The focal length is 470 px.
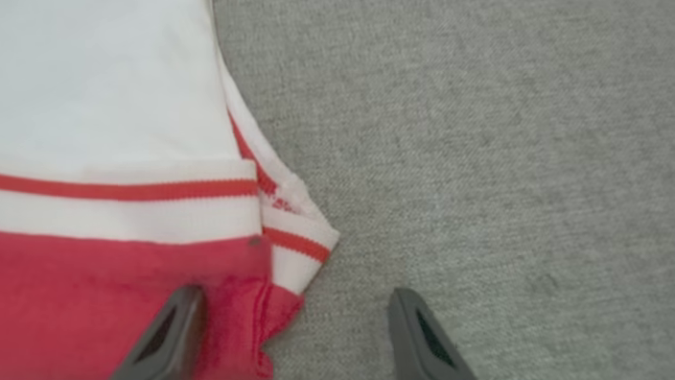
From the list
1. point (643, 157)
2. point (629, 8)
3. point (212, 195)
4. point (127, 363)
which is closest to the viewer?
point (127, 363)

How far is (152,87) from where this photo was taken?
0.116 metres

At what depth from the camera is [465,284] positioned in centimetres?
10.1

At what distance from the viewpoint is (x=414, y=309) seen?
93mm

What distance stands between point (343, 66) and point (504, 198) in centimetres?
5.7

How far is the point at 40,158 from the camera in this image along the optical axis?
0.102m

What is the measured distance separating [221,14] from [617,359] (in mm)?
139

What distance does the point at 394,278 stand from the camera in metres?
0.102

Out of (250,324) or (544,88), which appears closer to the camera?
(250,324)

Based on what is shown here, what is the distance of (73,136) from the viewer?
10.7 centimetres

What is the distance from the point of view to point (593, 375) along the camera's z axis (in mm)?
93

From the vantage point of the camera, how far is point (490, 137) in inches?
4.81

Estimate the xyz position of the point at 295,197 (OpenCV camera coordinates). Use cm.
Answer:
(-0.9, 0.2, 10.4)

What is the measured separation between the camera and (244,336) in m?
0.091

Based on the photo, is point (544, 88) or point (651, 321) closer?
point (651, 321)

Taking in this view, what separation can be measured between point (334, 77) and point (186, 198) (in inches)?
2.29

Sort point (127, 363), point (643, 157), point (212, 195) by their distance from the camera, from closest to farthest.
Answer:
point (127, 363)
point (212, 195)
point (643, 157)

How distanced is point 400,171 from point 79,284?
0.252ft

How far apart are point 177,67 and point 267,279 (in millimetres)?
62

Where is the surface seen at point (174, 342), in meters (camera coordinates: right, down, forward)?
(-0.029, 0.027, 0.081)

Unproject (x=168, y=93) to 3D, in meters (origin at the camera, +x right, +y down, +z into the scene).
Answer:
(-0.042, -0.024, 0.116)

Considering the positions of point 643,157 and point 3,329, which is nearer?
point 3,329

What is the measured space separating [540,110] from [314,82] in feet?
0.194
